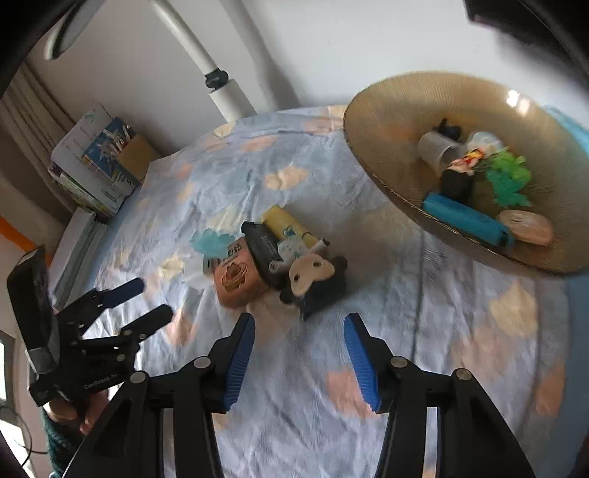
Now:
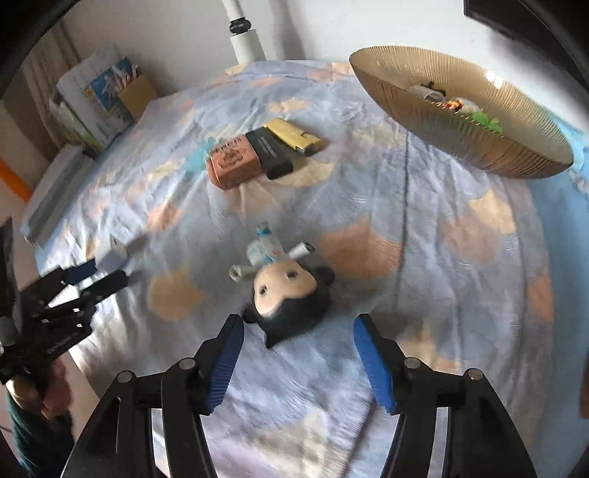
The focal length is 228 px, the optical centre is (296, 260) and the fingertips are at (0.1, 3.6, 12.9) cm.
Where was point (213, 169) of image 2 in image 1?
[217, 287]
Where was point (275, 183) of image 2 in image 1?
[279, 305]
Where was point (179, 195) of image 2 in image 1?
[190, 308]
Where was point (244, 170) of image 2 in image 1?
[248, 292]
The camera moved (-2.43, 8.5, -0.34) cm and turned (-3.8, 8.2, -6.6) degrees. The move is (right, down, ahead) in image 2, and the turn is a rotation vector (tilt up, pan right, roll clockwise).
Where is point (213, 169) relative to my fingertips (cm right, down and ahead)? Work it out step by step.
Same point in image 1: (217, 287)
Lens distortion: too large to triangulate
Depth: about 18.2 cm
Right of the camera: about -7.5 cm
Down from the camera: about -8.1 cm
From the fingertips = (right, down, depth) - fingertips = (-7.5, -8.1, 18.2) - (0.1, 3.6, 12.9) = (-7.6, -11.7, 5.3) cm
Would the fingertips close on that exact spot? no
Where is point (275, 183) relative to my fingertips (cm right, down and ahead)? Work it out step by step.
Same point in image 1: (279, 305)
Lens distortion: small
With the camera's turn undone = (279, 305) rotated by (3.8, -8.2, 6.6) degrees = (242, 286)
Disparity in y = 286 - 183 = 103 px
Pixels from centre = 286 - 260 = 26 px
Depth = (focal length * move down - pixels from centre * move ahead) / disparity = (228 * 8.5 - 26 * (-0.34)) / 103 = (1938 - (-8.84)) / 103 = 1946.84 / 103 = 18.9 cm
Right of the camera: about -1.9 cm
Down from the camera: about -6.7 cm
From the fingertips = (right, down, depth) - fingertips = (-1.9, -6.7, 18.9) - (0.1, 3.6, 12.9) = (-2.0, -10.3, 6.0) cm
Would the fingertips close on that exact spot? no
